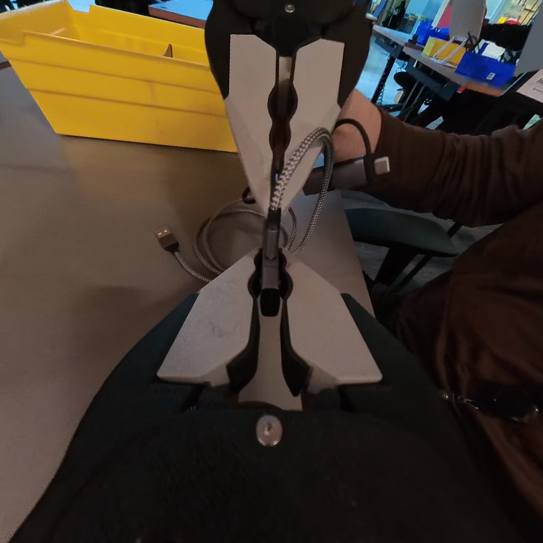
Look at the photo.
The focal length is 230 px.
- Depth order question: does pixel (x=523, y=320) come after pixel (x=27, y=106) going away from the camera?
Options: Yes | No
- No
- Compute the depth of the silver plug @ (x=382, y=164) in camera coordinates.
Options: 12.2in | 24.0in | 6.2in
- 6.2in
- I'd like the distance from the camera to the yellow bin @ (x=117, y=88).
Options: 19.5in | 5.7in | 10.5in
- 10.5in
